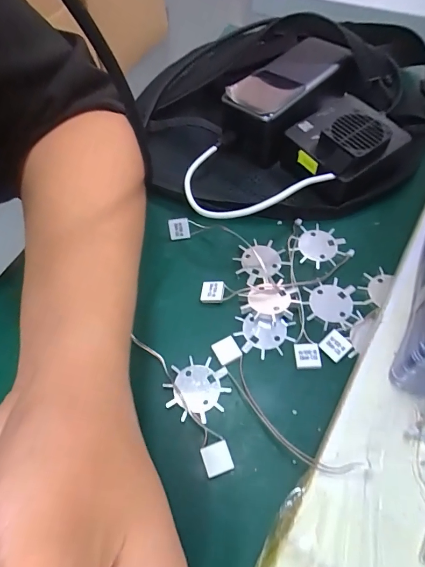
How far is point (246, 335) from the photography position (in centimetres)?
25.2

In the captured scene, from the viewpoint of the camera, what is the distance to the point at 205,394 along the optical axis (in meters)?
0.23

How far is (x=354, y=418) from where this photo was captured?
7.94 inches

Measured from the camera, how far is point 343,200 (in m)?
0.30

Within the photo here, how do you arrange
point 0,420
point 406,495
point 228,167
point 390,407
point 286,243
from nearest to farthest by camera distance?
point 0,420 < point 406,495 < point 390,407 < point 286,243 < point 228,167

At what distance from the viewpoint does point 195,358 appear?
245mm

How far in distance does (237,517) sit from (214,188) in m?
0.25

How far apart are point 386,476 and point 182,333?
0.14m

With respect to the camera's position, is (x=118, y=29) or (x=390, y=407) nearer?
(x=390, y=407)

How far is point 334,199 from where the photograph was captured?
296mm

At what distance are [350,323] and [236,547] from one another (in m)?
0.15

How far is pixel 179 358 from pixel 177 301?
0.04 metres

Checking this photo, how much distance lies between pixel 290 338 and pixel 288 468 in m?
0.08

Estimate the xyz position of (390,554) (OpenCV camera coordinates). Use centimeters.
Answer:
(8.0, 12.2, 17.0)

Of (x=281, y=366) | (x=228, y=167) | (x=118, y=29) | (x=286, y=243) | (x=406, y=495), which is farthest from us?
(x=118, y=29)

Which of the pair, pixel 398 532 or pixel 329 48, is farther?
pixel 329 48

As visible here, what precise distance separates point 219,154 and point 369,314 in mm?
186

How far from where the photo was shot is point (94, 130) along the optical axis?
0.808 ft

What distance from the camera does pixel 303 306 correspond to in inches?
10.27

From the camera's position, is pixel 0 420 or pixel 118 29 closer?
pixel 0 420

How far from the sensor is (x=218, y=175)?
338 millimetres

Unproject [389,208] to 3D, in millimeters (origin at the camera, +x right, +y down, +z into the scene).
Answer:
(145, -61, 308)

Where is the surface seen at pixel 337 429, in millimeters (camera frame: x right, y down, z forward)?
(66, 77, 199)
